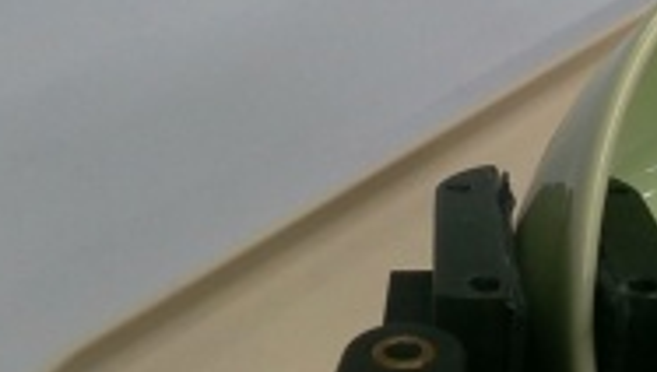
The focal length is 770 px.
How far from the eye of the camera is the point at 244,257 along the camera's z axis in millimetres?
191

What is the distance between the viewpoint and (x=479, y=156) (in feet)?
0.717

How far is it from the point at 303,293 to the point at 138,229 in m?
0.044

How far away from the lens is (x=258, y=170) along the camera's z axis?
0.211 meters

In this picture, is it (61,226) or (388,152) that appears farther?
(388,152)

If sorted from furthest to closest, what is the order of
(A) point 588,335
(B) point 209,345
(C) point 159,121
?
(C) point 159,121 → (B) point 209,345 → (A) point 588,335

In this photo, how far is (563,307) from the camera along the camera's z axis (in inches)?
3.03

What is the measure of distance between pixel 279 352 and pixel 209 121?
0.066 meters

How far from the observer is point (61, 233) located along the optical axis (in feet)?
0.648

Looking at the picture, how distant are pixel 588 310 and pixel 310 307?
12.6 centimetres

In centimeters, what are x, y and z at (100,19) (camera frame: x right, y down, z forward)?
(-6.1, -4.6, 22.2)

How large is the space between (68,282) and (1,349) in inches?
0.78

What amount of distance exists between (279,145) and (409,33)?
57 millimetres

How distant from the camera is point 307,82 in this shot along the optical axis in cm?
22.4

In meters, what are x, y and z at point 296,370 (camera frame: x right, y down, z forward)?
(-0.007, 0.045, 0.189)

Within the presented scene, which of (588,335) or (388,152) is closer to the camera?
(588,335)

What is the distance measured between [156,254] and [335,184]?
1.95 inches

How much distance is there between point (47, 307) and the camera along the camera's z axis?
0.190 meters

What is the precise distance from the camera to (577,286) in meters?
0.076

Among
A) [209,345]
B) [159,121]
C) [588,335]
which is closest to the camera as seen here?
[588,335]

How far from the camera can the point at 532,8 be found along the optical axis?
0.247 meters

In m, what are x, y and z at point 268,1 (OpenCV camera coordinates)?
(-0.017, -0.055, 0.233)

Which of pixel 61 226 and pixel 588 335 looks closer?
pixel 588 335
